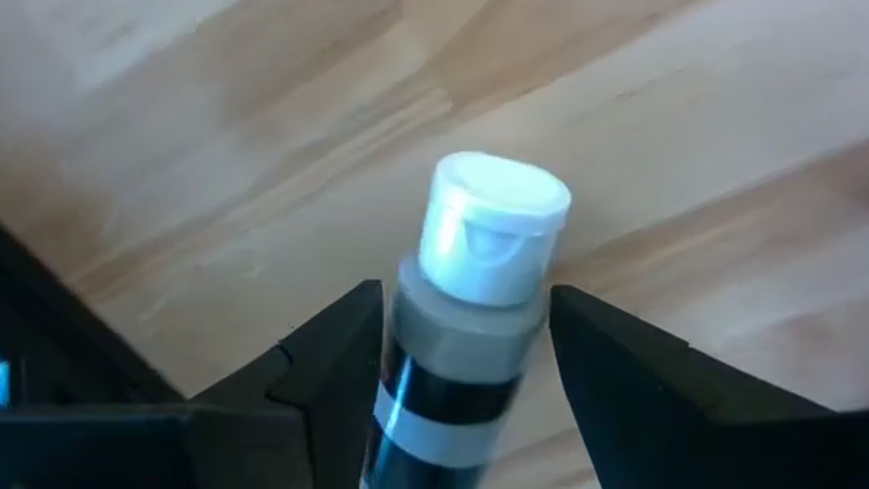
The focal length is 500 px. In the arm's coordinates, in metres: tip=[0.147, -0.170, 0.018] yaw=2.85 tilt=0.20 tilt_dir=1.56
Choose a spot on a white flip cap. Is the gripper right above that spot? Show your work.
White flip cap: at (484, 210)
Going straight down, the gripper lands at: (468, 303)
Error right in the picture ≈ -0.001 m
Error up in the picture ≈ 0.030 m
Picture right, in the arm's axes = (cos(yaw), sin(yaw)) = (cos(2.85), sin(2.85)) = (-0.958, 0.287)
Picture up, in the arm's axes = (-sin(yaw), cos(yaw)) = (-0.287, -0.958)
Move = error right × picture right + error up × picture up = -0.001 × (-0.958, 0.287) + 0.030 × (-0.287, -0.958) = (-0.008, -0.029) m
Target = tip + move = (0.147, -0.170) + (-0.008, -0.029) = (0.139, -0.199) m
Distance to move = √((-0.008)² + (-0.029)²) = 0.030 m
Lined up (within 0.02 m)? 0.030 ≥ 0.02, so no
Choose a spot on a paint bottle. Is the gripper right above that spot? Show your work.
Paint bottle: at (422, 398)
Going straight down, the gripper lands at: (468, 303)
Error right in the picture ≈ -0.011 m
Error up in the picture ≈ -0.009 m
Picture right, in the arm's axes = (cos(yaw), sin(yaw)) = (cos(2.85), sin(2.85)) = (-0.958, 0.287)
Picture up, in the arm's axes = (-sin(yaw), cos(yaw)) = (-0.287, -0.958)
Move = error right × picture right + error up × picture up = -0.011 × (-0.958, 0.287) + (-0.009) × (-0.287, -0.958) = (0.013, 0.005) m
Target = tip + move = (0.147, -0.170) + (0.013, 0.005) = (0.160, -0.165) m
Distance to move = √(0.013² + 0.005²) = 0.014 m
Lined up (within 0.02 m)? 0.014 < 0.02, so yes
